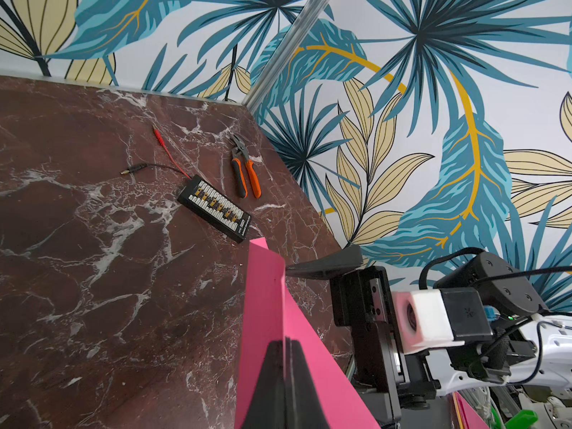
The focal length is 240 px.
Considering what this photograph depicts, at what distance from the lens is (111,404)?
0.842 feet

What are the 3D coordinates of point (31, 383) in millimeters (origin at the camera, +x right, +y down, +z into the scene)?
(-246, 152, 228)

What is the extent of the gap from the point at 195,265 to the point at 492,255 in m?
0.398

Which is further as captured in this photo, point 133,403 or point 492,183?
point 492,183

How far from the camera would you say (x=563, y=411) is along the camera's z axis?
37.65 inches

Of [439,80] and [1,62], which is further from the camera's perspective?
[439,80]

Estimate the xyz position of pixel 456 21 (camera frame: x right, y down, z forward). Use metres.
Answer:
(0.379, -0.403, 0.539)

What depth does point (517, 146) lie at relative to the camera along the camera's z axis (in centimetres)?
53.9

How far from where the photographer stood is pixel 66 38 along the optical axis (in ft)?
1.275

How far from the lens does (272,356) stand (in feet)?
0.268

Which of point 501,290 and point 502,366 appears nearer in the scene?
point 501,290

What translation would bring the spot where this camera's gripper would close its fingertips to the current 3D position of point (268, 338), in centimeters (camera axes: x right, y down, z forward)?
(-0.6, -0.3, 0.2)

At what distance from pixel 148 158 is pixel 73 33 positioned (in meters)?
0.212

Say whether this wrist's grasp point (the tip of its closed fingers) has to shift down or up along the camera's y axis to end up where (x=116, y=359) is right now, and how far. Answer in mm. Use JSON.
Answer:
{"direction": "down", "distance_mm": 109}

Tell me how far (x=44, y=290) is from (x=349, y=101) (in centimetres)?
73.0

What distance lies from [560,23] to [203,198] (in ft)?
2.466

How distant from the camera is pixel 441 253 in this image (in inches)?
26.40

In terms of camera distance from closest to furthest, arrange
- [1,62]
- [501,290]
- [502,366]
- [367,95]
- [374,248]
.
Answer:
[501,290]
[502,366]
[1,62]
[367,95]
[374,248]

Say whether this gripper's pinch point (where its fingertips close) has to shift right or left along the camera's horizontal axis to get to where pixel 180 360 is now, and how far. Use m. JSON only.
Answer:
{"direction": "left", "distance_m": 0.141}

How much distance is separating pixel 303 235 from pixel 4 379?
545mm

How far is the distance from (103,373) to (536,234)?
84.5 centimetres

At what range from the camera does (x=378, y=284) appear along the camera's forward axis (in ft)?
0.798

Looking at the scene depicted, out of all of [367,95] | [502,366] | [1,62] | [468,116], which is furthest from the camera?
[367,95]

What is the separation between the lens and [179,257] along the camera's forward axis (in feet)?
1.281

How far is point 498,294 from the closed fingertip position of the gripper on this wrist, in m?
0.228

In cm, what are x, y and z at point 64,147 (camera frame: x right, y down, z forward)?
(-33.2, -9.4, 35.4)

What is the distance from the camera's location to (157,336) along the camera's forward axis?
0.316 m
